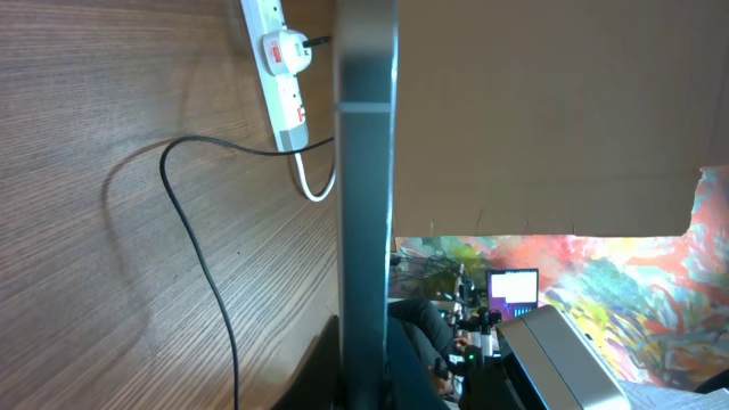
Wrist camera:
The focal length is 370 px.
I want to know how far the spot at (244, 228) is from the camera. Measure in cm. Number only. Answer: 44.1
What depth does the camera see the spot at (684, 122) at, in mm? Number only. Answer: 686
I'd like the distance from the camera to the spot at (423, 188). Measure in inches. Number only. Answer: 36.0
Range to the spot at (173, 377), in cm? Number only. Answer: 34.3
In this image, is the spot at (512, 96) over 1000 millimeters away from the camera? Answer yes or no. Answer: no
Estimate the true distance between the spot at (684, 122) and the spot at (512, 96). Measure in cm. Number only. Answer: 31.3
